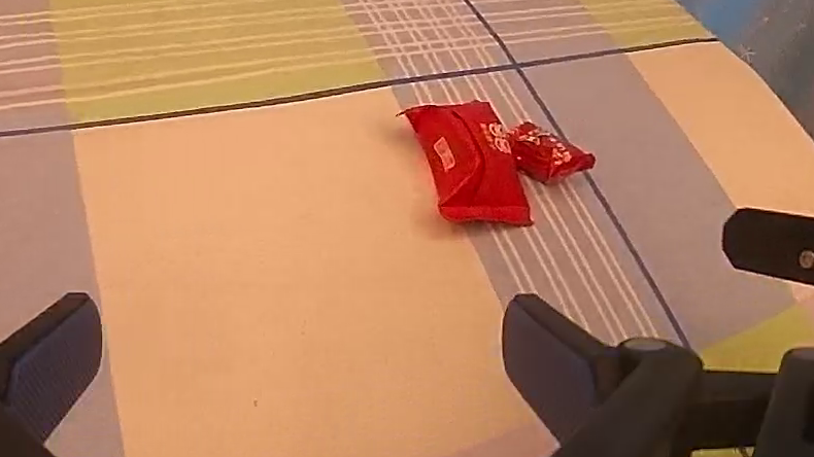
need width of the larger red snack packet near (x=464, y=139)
3.4 cm
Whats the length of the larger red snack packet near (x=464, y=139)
5.2 cm
